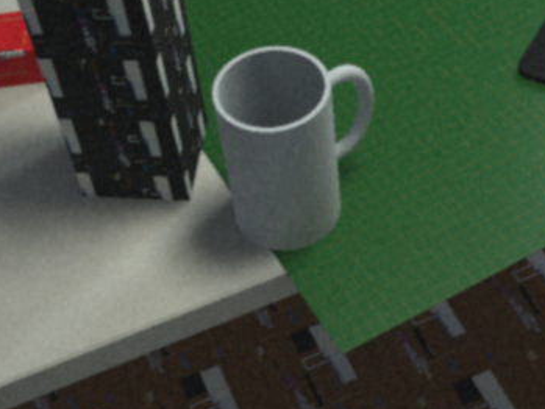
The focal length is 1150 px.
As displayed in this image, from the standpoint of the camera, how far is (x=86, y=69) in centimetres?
67.7

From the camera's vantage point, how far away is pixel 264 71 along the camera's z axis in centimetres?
70.1

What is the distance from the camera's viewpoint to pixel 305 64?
0.69m

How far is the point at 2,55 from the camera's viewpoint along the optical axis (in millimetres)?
827

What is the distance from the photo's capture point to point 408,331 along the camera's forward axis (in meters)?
1.70

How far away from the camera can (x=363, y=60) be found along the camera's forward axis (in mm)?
835

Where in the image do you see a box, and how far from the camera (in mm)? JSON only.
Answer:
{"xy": [111, 32], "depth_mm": 650}

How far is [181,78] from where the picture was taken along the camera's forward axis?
2.386 ft

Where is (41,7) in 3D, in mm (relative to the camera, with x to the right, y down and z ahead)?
(-131, -112, 641)

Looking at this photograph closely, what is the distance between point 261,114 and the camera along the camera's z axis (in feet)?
2.40

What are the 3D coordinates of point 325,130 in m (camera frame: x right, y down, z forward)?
(0.031, -0.043, 0.672)
